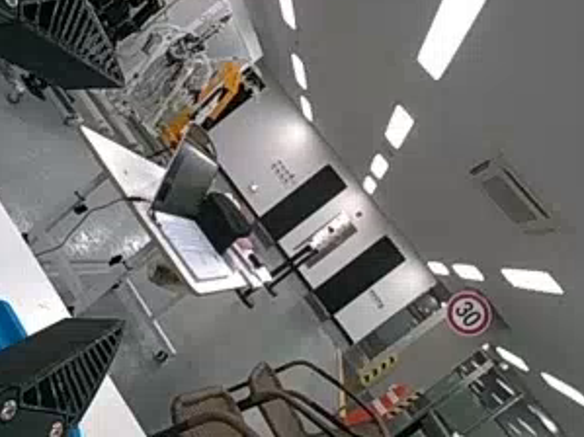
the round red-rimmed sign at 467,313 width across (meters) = 0.47
